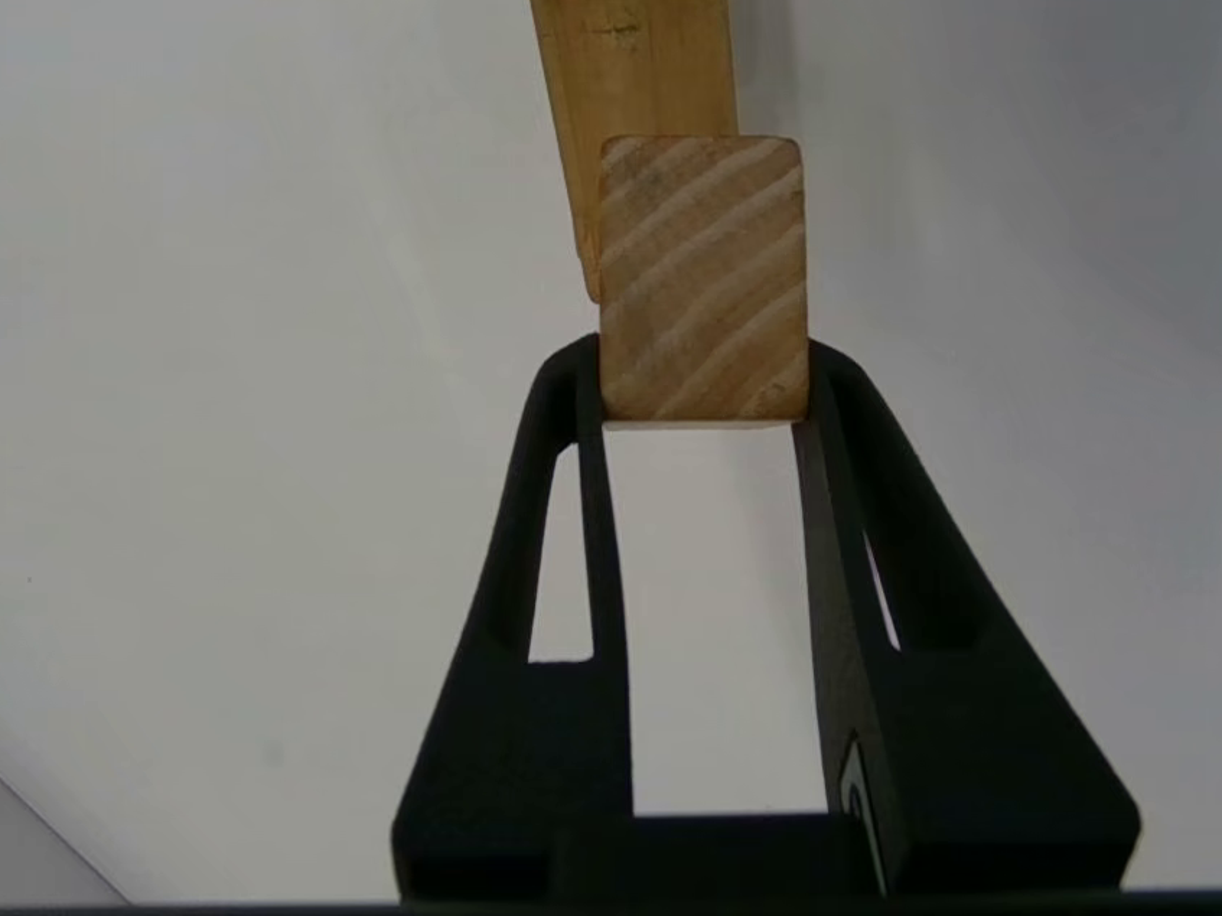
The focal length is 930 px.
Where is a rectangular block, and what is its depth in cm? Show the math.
Location: (704, 333)
Endpoints: (704, 137), (704, 420)
Size in pixels = 420 - 137 = 283 px
True size ≈ 3.2 cm
Distance = focal length · true size / size in pixels = 930 · 3.2 / 283 = 10.5 cm
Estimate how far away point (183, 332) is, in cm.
25.1
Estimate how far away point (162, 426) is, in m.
0.273
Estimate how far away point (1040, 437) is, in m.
0.222
